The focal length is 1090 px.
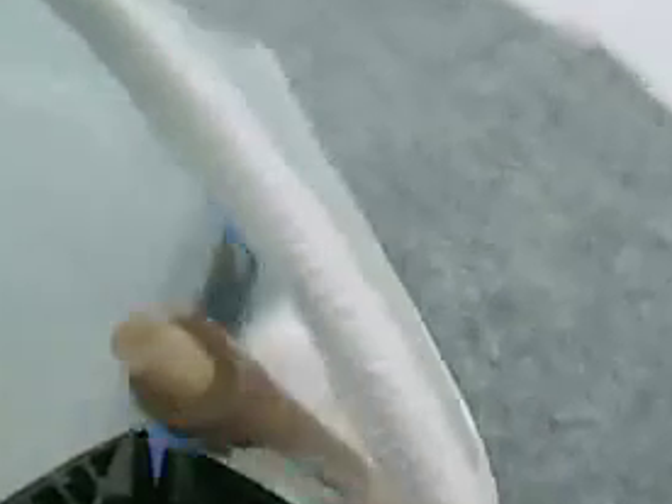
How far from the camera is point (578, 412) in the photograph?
301mm

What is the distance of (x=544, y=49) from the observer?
423 mm

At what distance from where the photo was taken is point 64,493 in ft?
0.379

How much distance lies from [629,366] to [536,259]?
43 millimetres

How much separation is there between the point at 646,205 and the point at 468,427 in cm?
12.3

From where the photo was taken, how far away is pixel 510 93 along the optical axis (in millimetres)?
399

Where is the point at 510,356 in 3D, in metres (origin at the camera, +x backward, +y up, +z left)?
(-0.309, -0.029, -0.048)

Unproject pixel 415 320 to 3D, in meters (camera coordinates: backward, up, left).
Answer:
(-0.309, -0.019, -0.022)

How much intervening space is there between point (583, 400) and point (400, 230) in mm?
73

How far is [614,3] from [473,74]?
0.063m

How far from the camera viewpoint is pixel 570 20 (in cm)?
43.4

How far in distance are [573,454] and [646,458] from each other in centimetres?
2.0

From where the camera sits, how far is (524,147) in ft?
1.243

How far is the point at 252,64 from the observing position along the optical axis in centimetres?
37.5

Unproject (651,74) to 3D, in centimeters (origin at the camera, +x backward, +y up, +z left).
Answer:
(-42.1, 6.6, -11.6)

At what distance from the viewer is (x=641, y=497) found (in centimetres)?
28.7

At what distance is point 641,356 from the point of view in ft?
1.056

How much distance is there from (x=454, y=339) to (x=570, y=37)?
0.176 metres
